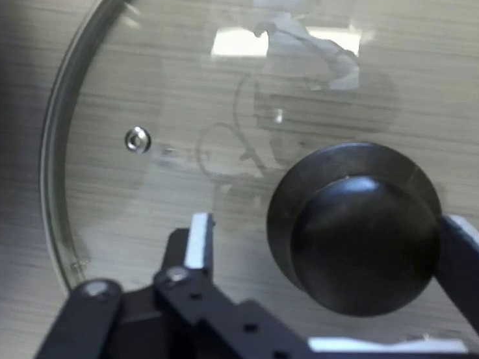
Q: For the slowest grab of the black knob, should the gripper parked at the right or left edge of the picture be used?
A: left
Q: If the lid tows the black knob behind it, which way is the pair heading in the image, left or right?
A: right
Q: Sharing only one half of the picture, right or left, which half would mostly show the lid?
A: right
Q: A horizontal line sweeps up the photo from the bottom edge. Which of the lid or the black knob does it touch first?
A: the black knob
